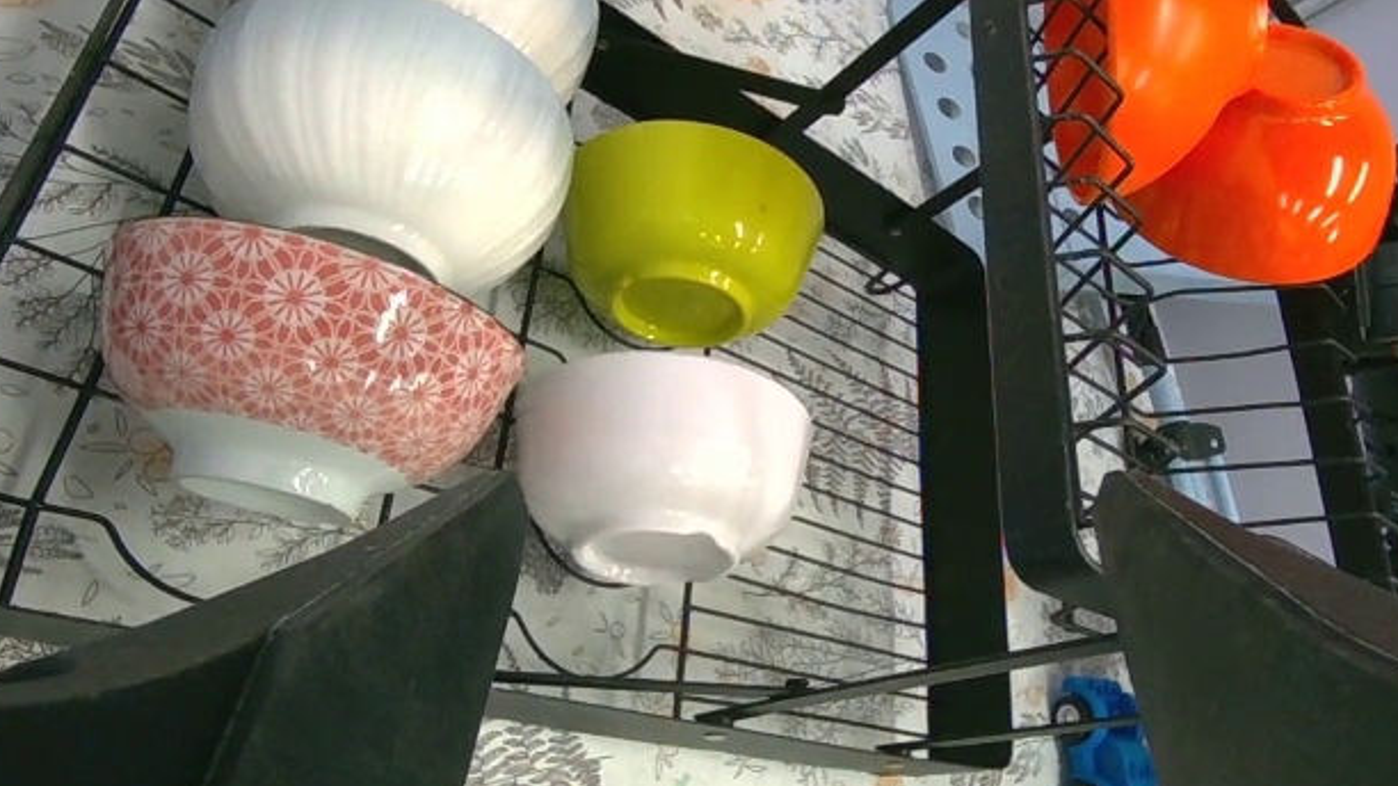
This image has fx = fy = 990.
1. Does the cream bowl located at (665,435) fit in 14 cm of space side to side?
Yes.
2. I'd like the distance from the camera to the glossy orange bowl located at (1264,209). In centimetres, please. Digits only.
35.3
3. Please determine how far apart the cream bowl located at (665,435) and the yellow-green bowl located at (693,213) are. In centimetres, please. Digits only.
9.4
4. Which of the yellow-green bowl located at (693,213) and the cream bowl located at (665,435) is at the front, depth-wise?
cream bowl
